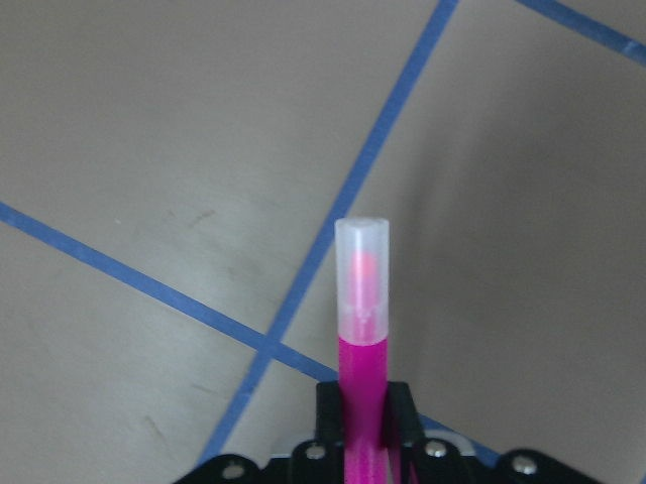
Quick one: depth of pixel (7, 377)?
284 mm.
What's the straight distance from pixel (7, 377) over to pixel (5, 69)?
184 mm.
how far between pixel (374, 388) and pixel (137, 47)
235 mm.
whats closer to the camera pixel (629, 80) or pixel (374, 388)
Pixel (374, 388).
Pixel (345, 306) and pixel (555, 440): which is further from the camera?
Pixel (555, 440).
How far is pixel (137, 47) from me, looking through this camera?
268 mm.
